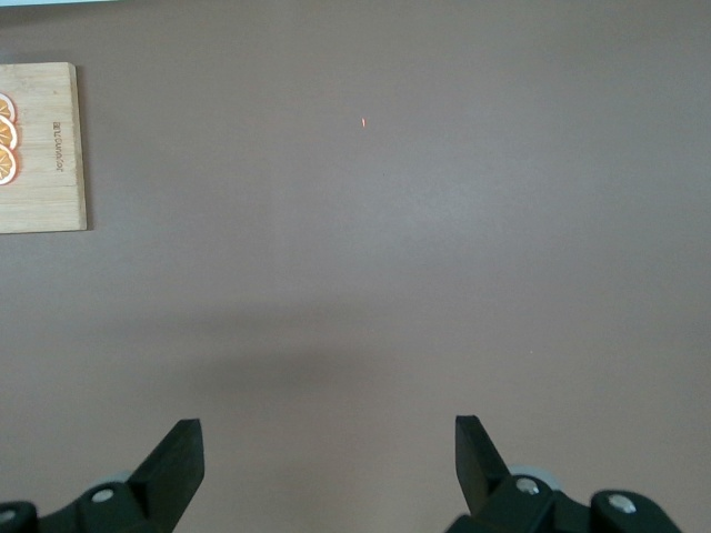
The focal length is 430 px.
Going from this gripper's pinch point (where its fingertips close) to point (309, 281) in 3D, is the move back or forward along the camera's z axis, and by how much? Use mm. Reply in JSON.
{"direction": "forward", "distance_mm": 466}

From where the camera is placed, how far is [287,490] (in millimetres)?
654

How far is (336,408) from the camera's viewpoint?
0.642 meters

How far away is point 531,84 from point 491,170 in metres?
0.131

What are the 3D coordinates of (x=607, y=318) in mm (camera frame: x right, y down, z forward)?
(362, 73, 621)

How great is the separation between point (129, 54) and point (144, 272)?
0.316 meters

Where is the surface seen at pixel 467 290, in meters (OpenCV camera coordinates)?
(0.158, 0.032, 0.624)

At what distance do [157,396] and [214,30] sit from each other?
0.547 meters

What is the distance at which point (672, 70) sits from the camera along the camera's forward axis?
1.948 feet

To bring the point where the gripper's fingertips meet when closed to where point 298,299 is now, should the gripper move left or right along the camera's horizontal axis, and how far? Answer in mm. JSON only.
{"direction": "left", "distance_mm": 77}

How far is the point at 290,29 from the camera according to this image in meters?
0.605

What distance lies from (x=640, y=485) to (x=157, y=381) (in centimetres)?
74.3

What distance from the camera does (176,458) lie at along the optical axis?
5.15 inches

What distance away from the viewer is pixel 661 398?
24.66 inches

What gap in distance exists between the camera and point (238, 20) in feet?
1.991

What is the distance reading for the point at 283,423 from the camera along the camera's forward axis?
2.120ft

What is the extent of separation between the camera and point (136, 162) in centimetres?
62.5

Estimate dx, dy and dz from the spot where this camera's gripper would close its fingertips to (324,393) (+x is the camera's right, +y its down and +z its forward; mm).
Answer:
(-39, 127, 477)

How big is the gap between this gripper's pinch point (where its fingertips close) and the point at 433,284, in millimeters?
478

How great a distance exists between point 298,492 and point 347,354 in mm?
229

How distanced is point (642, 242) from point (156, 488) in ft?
2.243

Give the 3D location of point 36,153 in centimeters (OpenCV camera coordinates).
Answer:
(-46.5, -16.5, 61.4)
